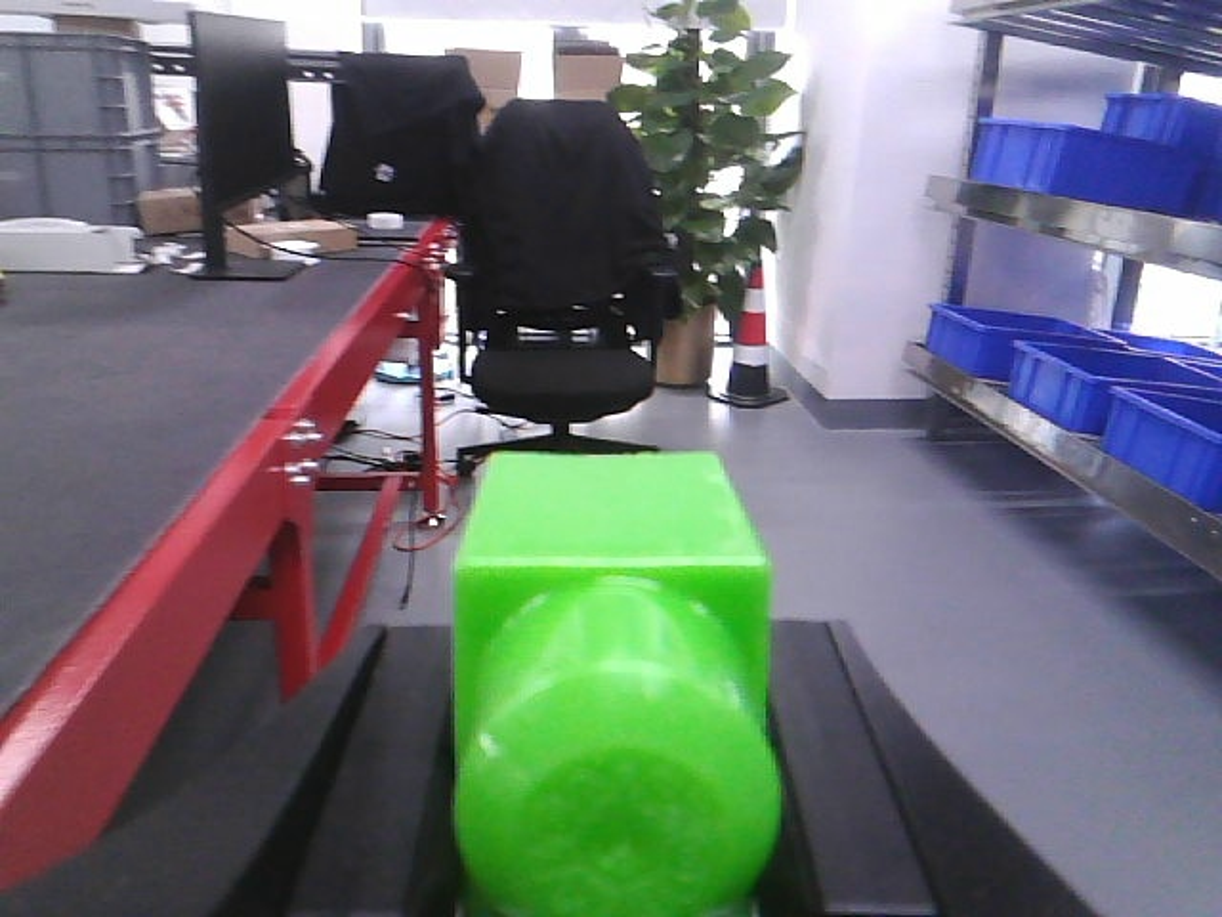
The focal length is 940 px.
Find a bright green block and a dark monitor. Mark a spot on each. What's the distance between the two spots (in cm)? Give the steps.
Bright green block: pixel (613, 553), depth ~ 9.5 cm
Dark monitor: pixel (239, 117), depth ~ 165.0 cm
Offset across the image ~ 81.1 cm
Depth offset = 165.0 - 9.5 = 155.5 cm
Distance = sqrt(offset across the image**2 + depth offset**2) = sqrt(81.1**2 + 155.5**2) = 175.4 cm
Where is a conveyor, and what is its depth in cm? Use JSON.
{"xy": [132, 402], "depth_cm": 112.3}
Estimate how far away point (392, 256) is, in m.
2.031
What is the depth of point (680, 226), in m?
3.221
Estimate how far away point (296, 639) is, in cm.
113.7
